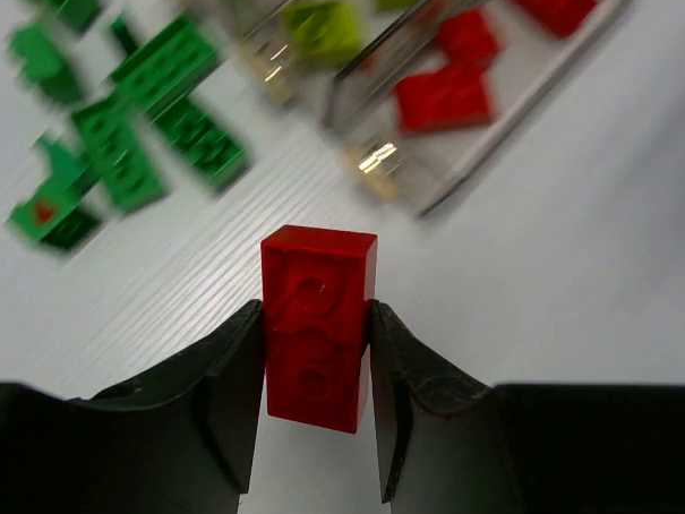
### Need depth of pixel [53, 294] from the camera. Answer in cm. Roughly is fine.
About 24 cm

### Could you estimate how far pixel [666, 125] is from the camera in cm? Roughly is fine.
About 30 cm

### delta depth pixel [553, 8] vs pixel [97, 341] in cm? Roughly is fine.
About 4 cm

### distance from camera to pixel [109, 237] in cm? Roughly is fine.
About 25 cm

### Depth reading at pixel [152, 418] in cm? Roughly is fine.
About 6 cm

